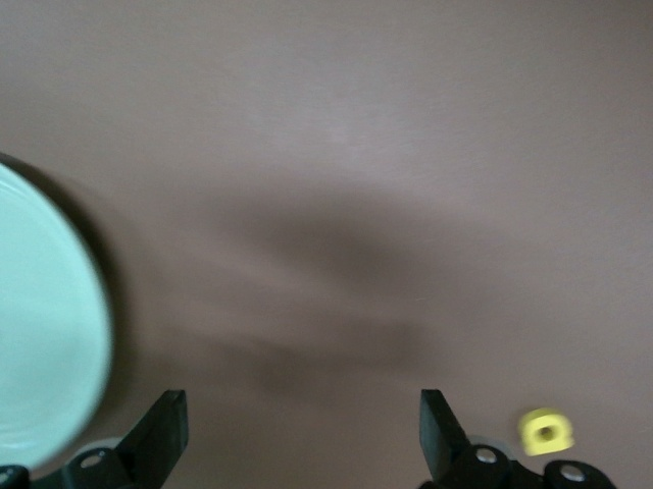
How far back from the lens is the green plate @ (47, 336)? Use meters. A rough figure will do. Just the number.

0.23

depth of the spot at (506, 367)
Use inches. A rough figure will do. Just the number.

9

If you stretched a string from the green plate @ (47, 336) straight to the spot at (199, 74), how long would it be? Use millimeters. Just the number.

176

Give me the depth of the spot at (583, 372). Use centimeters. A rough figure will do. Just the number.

23

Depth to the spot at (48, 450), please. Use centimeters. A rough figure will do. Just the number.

23

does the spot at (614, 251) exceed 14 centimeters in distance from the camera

Yes.

